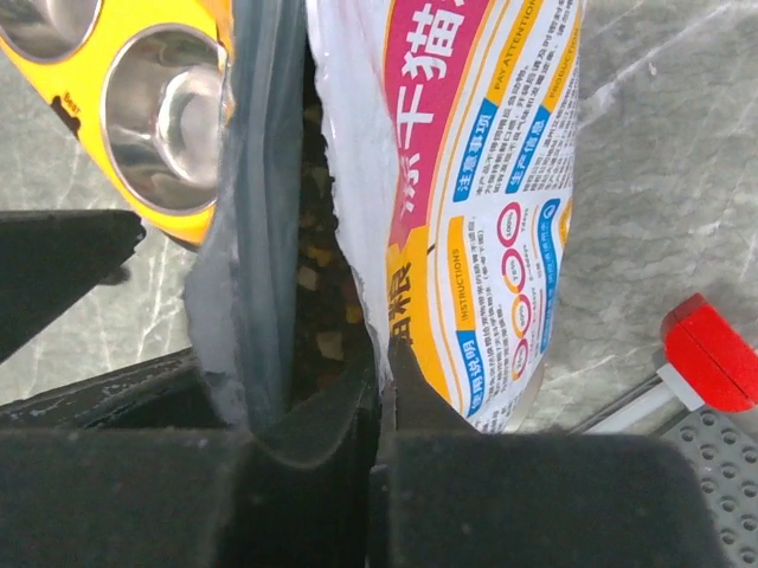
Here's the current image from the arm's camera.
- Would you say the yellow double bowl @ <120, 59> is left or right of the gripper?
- Left
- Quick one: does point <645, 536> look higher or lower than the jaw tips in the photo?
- Lower
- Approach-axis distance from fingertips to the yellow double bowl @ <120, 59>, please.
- Approx. 12in
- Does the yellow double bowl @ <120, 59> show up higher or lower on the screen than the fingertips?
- Higher
